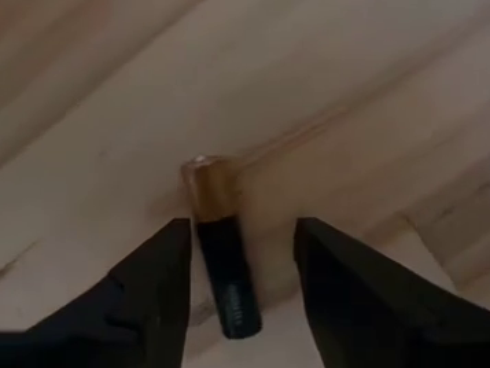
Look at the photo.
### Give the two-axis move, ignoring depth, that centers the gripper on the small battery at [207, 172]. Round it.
Adjust 1 centimeter left and 2 centimeters up.

